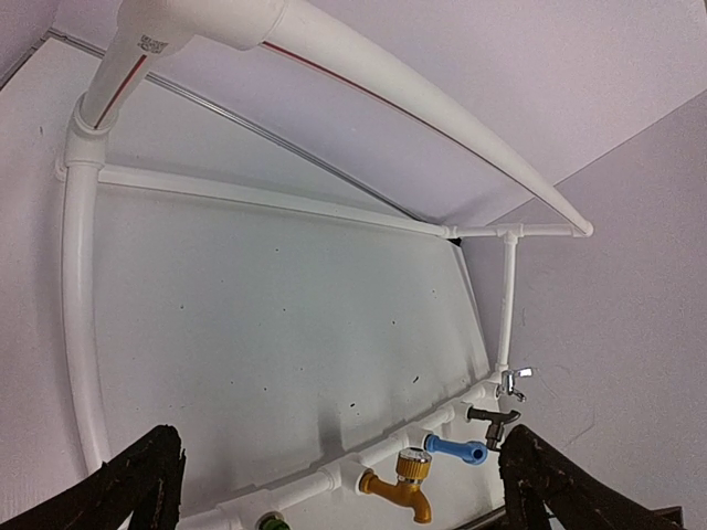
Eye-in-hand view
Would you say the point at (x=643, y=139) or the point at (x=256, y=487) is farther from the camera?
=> the point at (x=643, y=139)
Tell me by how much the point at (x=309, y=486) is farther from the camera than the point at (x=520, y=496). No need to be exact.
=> approx. 30cm
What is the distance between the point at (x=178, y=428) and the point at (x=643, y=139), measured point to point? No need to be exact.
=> approx. 111cm
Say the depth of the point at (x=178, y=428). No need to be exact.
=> approx. 34cm
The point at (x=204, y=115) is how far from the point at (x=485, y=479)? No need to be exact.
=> approx. 88cm
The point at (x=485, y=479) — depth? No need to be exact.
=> approx. 65cm
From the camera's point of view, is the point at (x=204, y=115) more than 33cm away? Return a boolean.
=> true
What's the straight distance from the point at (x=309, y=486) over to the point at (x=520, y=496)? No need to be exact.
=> approx. 38cm
